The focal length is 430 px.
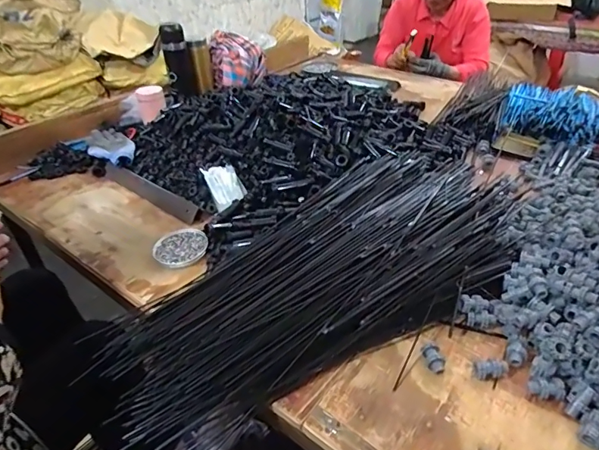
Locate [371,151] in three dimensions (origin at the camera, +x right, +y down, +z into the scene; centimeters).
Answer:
(14.6, -14.9, 86.4)

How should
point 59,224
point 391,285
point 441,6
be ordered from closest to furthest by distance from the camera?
point 391,285 < point 59,224 < point 441,6

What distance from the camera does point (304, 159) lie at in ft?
2.824

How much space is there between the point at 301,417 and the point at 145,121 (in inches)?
34.58

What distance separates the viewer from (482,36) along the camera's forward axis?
1.525 metres

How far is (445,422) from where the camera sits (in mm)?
481

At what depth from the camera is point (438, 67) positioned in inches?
56.67

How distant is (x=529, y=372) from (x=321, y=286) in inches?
10.65

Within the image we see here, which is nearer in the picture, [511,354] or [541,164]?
[511,354]

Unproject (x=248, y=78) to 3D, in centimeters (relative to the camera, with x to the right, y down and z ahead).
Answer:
(-14.9, -43.5, 127.7)

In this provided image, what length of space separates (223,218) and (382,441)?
45.1 cm

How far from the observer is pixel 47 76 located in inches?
73.56

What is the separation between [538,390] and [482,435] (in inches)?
3.30

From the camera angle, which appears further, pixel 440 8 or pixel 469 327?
pixel 440 8

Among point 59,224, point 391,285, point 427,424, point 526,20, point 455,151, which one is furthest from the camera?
point 526,20

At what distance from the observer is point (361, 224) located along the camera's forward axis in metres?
0.665

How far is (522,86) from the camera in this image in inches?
45.22

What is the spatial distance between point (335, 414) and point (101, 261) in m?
0.464

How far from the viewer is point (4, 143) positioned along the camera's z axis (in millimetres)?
1004

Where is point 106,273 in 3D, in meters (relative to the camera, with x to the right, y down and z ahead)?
(-0.303, 0.076, 0.696)

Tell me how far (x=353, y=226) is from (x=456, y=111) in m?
0.548

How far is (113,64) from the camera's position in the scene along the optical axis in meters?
2.169

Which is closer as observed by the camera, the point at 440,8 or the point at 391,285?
the point at 391,285
